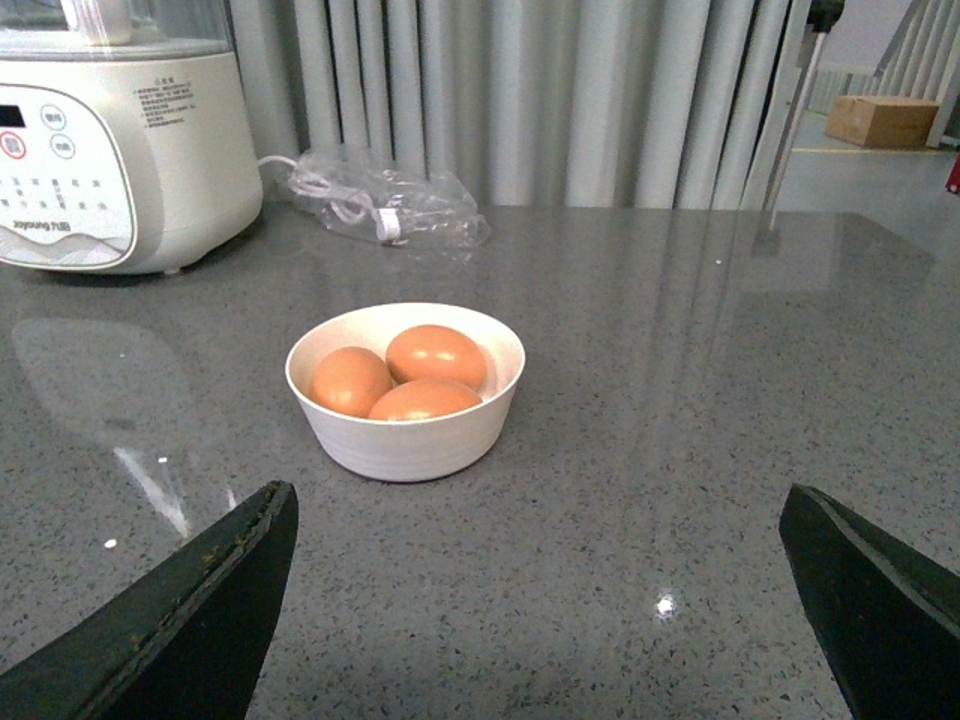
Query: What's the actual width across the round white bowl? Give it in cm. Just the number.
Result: 10.5
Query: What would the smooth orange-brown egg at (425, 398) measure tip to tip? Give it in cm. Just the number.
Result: 4.7
